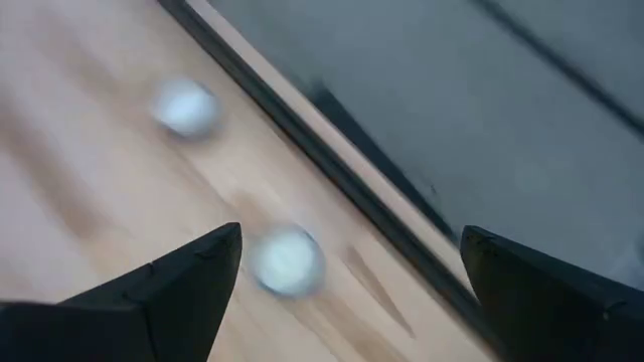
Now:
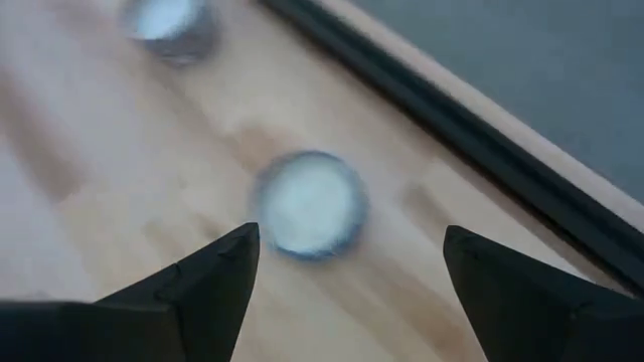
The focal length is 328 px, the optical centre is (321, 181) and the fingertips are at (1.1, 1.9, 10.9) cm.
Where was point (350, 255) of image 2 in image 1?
[312, 295]
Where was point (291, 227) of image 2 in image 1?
[275, 275]
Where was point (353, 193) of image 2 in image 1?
[315, 255]
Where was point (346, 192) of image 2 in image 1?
[311, 254]
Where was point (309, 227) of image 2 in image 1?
[285, 274]
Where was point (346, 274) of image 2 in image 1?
[310, 307]
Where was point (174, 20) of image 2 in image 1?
[192, 113]
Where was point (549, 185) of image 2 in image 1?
[426, 255]
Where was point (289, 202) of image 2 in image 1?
[274, 258]
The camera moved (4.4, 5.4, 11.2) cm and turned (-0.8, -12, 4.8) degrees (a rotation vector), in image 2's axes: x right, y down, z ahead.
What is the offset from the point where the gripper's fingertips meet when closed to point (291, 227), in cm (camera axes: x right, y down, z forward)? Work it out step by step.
Match in image 1: (275, 275)
Lens distortion: small
With the camera's turn undone = (275, 275) rotated by (0.8, 12, -4.8) degrees = (352, 270)
Disparity in x = 352 − 291 = 61 px
Pixels from centre = 352 − 321 = 31 px
Depth = (focal length × move right − pixels from centre × move ahead) ÷ disparity = (328 × 4.4 − 31 × 11.2) ÷ 61 = (1443.2 − 347.2) ÷ 61 = 1096 ÷ 61 = 18.0 cm
Right of the camera = (x − centre x) × depth ÷ focal length = (291 − 321) × 18.0 ÷ 328 = -1.6 cm
Down from the camera = (y − centre y) × depth ÷ focal length = (227 − 181) × 18.0 ÷ 328 = 2.5 cm
Offset = (right, down, depth) − fingertips = (-1.6, 2.5, 18.0) − (1.1, 1.9, 10.9) = (-2.7, 0.6, 7.1) cm
Would closing now pinch that exact spot? no
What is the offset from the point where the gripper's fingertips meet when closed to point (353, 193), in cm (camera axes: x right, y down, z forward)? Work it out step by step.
Match in image 1: (315, 255)
Lens distortion: small
With the camera's turn undone = (315, 255) rotated by (0.8, 12, -4.8) degrees = (391, 249)
Disparity in y = 249 − 193 = 56 px
Pixels from centre = 249 − 181 = 68 px
Depth = (focal length × move down − pixels from centre × move ahead) ÷ disparity = (328 × 5.4 − 68 × 11.2) ÷ 56 = (1771.2 − 761.6) ÷ 56 = 1009.6 ÷ 56 = 18.0 cm
Right of the camera = (x − centre x) × depth ÷ focal length = (353 − 321) × 18.0 ÷ 328 = 1.8 cm
Down from the camera = (y − centre y) × depth ÷ focal length = (193 − 181) × 18.0 ÷ 328 = 0.7 cm
Offset = (right, down, depth) − fingertips = (1.8, 0.7, 18.0) − (1.1, 1.9, 10.9) = (0.7, -1.2, 7.1) cm
Would closing now pinch that exact spot? no
